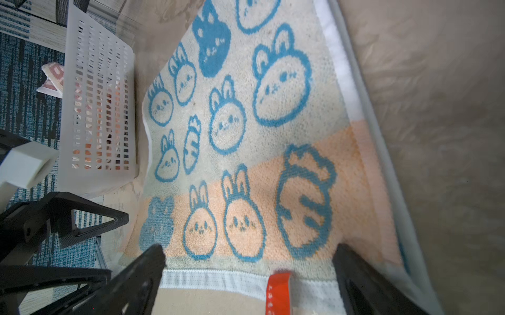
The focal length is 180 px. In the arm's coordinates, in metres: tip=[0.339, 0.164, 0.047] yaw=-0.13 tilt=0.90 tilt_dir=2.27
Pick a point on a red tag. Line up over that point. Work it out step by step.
Red tag: at (279, 289)
Going straight down, the gripper lands at: (282, 238)
Gap right in the image ≈ 0.004 m
Gap up in the image ≈ -0.023 m
Image right, in the arm's axes = (cos(yaw), sin(yaw)) = (cos(-0.13), sin(-0.13)) = (0.992, -0.130)
Image up, in the arm's axes = (-sin(yaw), cos(yaw)) = (0.130, 0.992)
Move = gap right · image right + gap up · image up = 0.004 · (0.992, -0.130) + (-0.023) · (0.130, 0.992) = (0.001, -0.023) m
New position = tip + move = (0.339, 0.164) + (0.001, -0.023) = (0.340, 0.141) m
Length of the move = √(0.001² + (-0.023)²) = 0.023 m
Lined up before the move (within 0.02 m)? 0.023 ≥ 0.02, so no
